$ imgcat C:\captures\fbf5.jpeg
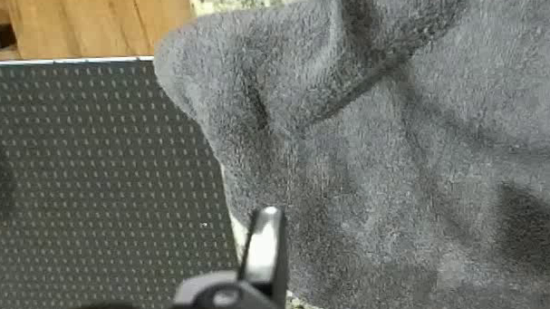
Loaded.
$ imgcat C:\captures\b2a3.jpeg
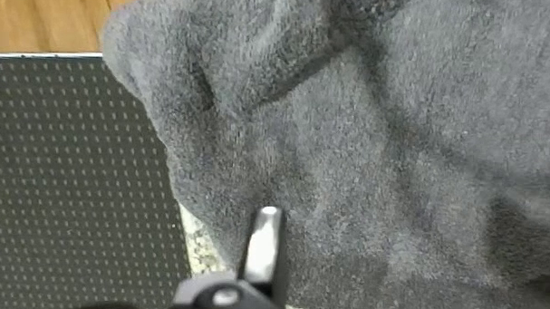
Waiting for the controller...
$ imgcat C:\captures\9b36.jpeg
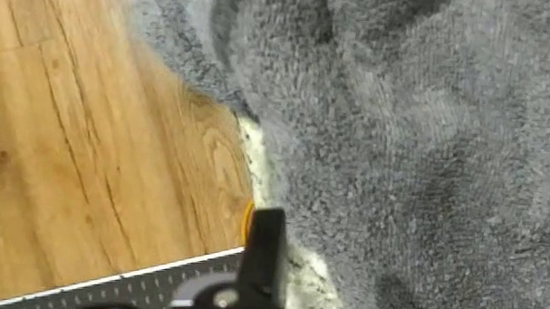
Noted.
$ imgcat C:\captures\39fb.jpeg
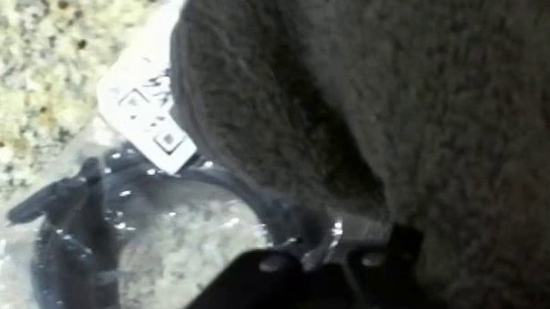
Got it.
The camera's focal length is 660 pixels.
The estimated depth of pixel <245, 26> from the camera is 0.14 m.
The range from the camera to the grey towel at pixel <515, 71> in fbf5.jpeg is 0.36 m.
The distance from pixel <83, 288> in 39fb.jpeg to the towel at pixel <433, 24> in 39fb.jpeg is 0.22 m.
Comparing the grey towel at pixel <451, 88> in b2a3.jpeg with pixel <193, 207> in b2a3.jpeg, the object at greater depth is pixel <193, 207> in b2a3.jpeg.
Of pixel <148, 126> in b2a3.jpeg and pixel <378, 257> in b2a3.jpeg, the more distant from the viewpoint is pixel <148, 126> in b2a3.jpeg.
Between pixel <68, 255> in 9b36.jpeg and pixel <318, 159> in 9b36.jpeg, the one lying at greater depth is pixel <68, 255> in 9b36.jpeg.
